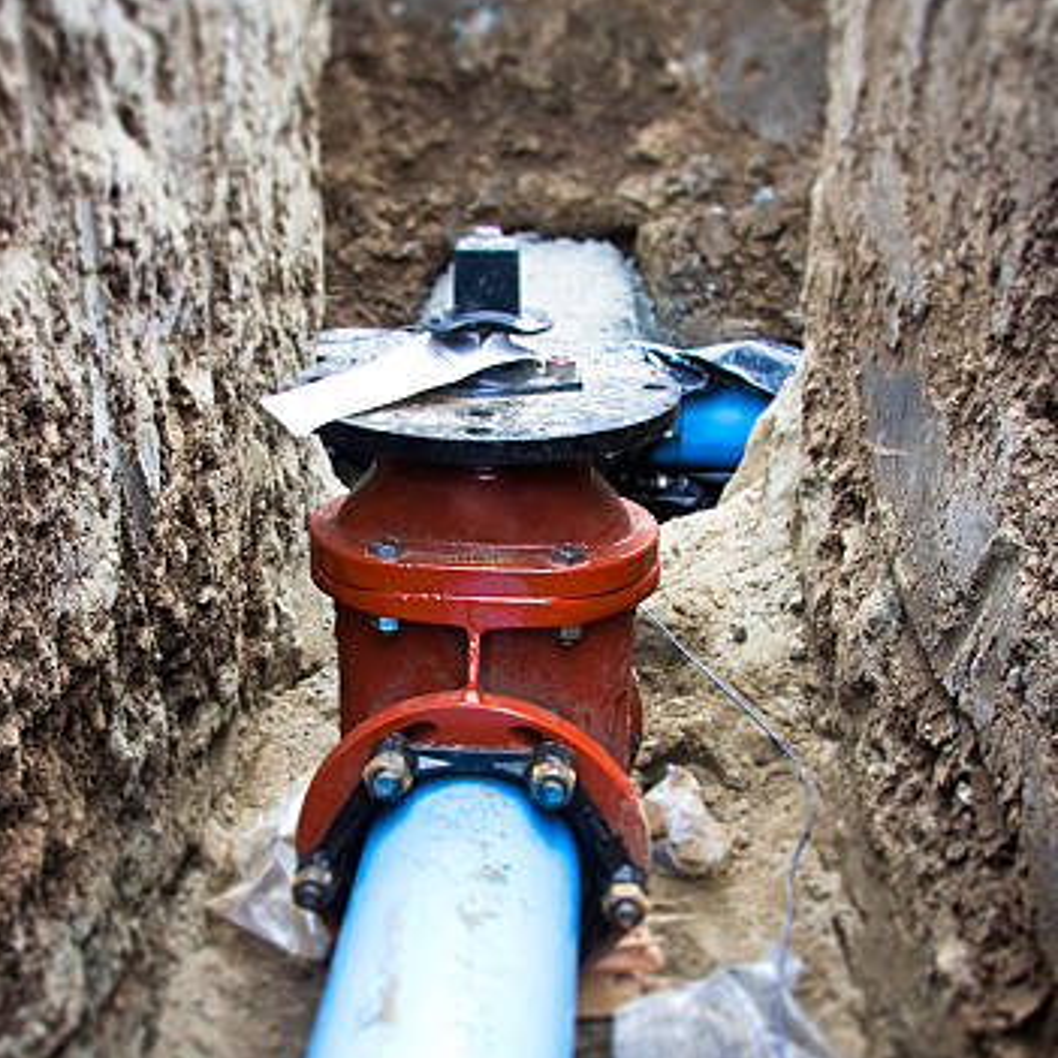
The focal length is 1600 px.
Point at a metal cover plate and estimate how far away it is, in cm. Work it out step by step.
Position in the image: (513, 417)
Edge pixels: (324, 429), (676, 408)
Size in pixels = sqrt((676 - 324)^2 + (429 - 408)^2) = 353 px
Real size: about 27.1 cm
Distance = focal length * real size / size in pixels = 1600 * 27.1 / 353 = 122.8 cm
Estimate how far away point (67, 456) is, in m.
1.220
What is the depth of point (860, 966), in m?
1.245
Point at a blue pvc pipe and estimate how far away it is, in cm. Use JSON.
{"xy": [450, 1005], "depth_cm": 100.2}
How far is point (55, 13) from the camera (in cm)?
112.7
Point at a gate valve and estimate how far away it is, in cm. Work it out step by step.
Position in the image: (489, 580)
Edge pixels: (489, 230), (586, 947)
Size in pixels = sqrt((586 - 489)^2 + (947 - 230)^2) = 724 px
Real size: about 56.1 cm
Distance = focal length * real size / size in pixels = 1600 * 56.1 / 724 = 124.0 cm
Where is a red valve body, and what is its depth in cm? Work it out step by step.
Position in the image: (486, 619)
Edge pixels: (311, 544), (637, 688)
Size in pixels = sqrt((637 - 311)^2 + (688 - 544)^2) = 356 px
Real size: about 27.7 cm
Distance = focal length * real size / size in pixels = 1600 * 27.7 / 356 = 124.5 cm
